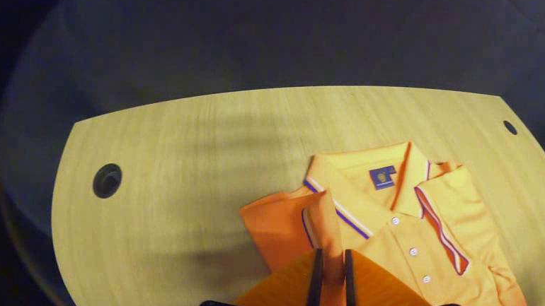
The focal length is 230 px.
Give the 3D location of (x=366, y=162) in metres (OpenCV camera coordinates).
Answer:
(0.128, 0.015, 0.290)

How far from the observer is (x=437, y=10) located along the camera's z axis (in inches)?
7.83

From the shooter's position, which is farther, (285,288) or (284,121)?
(284,121)

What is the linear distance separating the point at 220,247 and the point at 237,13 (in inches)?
11.89

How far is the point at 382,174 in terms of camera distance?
0.278 m

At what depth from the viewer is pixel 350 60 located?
0.319 m

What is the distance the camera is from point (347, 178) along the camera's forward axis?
27.2 centimetres

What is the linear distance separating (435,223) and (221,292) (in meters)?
0.272

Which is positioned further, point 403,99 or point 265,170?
point 403,99

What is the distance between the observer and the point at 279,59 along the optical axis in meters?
0.311

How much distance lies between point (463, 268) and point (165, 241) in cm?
36.8

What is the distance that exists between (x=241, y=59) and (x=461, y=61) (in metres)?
0.416

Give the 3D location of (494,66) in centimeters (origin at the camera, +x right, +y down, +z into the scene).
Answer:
(49.1, -24.9, 29.5)

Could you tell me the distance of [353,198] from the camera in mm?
251

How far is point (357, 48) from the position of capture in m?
0.291

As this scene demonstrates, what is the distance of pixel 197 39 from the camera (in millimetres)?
253

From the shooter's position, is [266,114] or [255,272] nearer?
[255,272]

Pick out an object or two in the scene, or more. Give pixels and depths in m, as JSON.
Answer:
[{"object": "wooden table", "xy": [180, 196], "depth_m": 0.264}, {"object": "orange polo shirt", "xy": [442, 238], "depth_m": 0.203}]
